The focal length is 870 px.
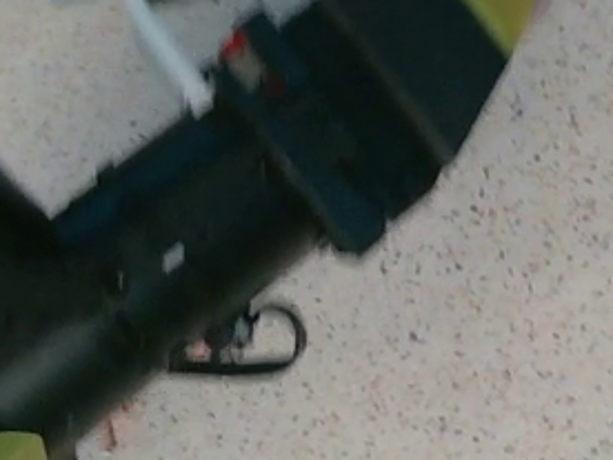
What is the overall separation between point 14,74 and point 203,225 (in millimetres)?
339

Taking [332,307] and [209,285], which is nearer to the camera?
[209,285]

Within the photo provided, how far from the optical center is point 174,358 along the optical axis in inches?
9.17

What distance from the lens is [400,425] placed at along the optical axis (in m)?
0.368

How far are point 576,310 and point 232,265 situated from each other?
16.5 centimetres

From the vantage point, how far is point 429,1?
0.229 m

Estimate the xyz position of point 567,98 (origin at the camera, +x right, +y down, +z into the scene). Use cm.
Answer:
(10.4, -5.2, 34.2)

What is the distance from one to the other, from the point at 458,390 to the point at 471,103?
0.160 metres

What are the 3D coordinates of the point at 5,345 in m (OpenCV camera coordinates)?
(-0.062, 0.023, 0.182)

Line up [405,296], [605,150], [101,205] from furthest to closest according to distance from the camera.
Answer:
[405,296], [605,150], [101,205]

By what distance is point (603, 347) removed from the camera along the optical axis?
0.328 meters

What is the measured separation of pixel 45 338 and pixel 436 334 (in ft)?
0.673

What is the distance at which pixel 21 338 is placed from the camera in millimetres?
184

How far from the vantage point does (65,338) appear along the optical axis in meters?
0.196

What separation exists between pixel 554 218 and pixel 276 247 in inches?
6.04

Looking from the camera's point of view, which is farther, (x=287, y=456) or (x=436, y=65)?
(x=287, y=456)

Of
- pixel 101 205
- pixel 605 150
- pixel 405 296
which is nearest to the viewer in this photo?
pixel 101 205

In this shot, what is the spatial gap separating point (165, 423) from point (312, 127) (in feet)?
0.834

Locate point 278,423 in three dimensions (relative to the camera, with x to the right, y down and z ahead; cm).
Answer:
(-1.2, 8.6, 39.8)

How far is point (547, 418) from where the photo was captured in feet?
1.104

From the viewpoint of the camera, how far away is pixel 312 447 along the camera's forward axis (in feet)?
1.272

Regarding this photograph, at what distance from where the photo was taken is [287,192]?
0.225 meters

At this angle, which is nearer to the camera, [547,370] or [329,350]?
[547,370]
